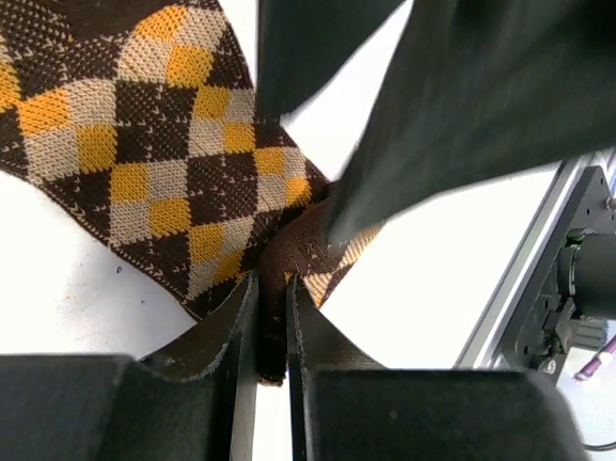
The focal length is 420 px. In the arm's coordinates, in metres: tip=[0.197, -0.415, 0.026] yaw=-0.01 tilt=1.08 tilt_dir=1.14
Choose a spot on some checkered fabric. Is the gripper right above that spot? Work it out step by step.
Checkered fabric: pixel (130, 125)
Where the gripper would land: (275, 283)
Error right in the image ≈ -0.050 m
Error up in the image ≈ 0.048 m
Image right, in the arm's axes = (cos(yaw), sin(yaw)) = (cos(-0.01), sin(-0.01)) = (1.000, -0.010)
Image up, in the arm's axes = (-sin(yaw), cos(yaw)) = (0.010, 1.000)
Move = error right · image right + error up · image up = -0.050 · (1.000, -0.010) + 0.048 · (0.010, 1.000) = (-0.050, 0.049) m
Goal = tip + move = (0.197, -0.415) + (-0.050, 0.049) = (0.147, -0.366) m
Length of the move = √((-0.050)² + 0.049²) = 0.070 m
Lined up (within 0.02 m)? 0.070 ≥ 0.02, so no
